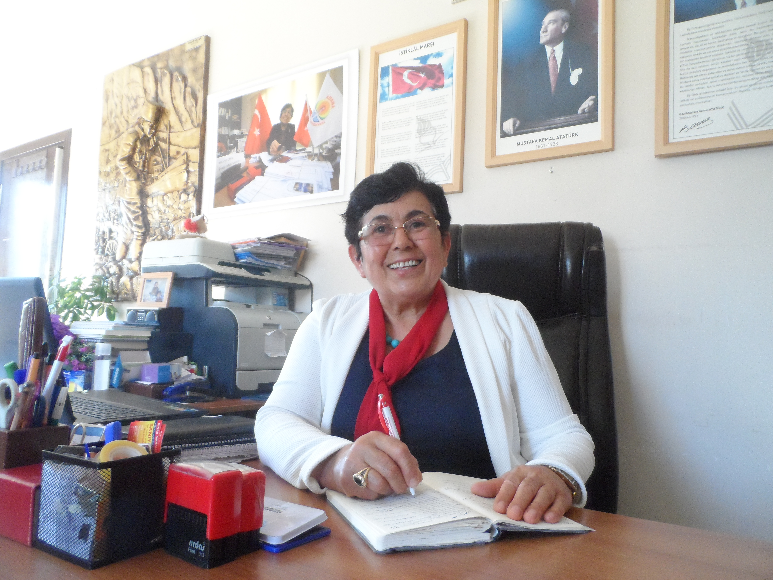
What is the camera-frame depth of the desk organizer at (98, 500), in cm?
62.2
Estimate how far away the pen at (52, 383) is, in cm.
66.6
